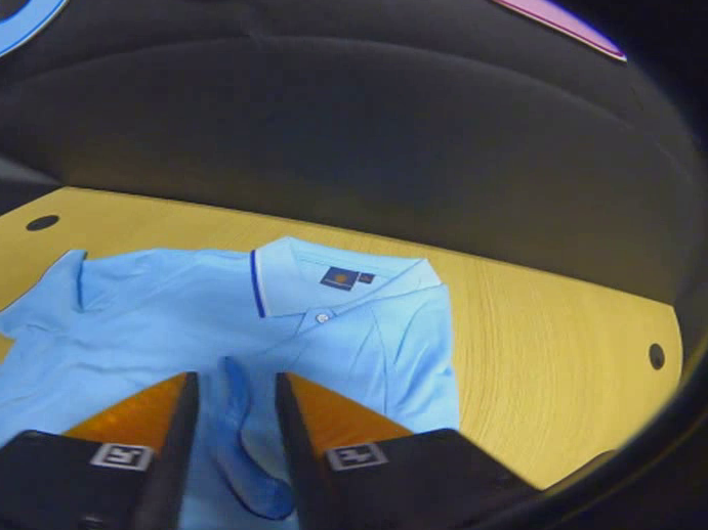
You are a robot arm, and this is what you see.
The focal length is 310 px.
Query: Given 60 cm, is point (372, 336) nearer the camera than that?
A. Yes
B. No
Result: A. Yes
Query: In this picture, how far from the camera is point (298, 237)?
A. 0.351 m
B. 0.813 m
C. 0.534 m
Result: A. 0.351 m
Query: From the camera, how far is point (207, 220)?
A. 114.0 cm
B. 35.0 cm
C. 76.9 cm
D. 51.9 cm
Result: B. 35.0 cm
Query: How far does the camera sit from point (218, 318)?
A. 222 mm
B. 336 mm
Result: A. 222 mm
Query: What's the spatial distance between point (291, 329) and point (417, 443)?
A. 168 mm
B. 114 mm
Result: A. 168 mm
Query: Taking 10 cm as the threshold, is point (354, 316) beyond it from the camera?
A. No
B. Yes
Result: B. Yes
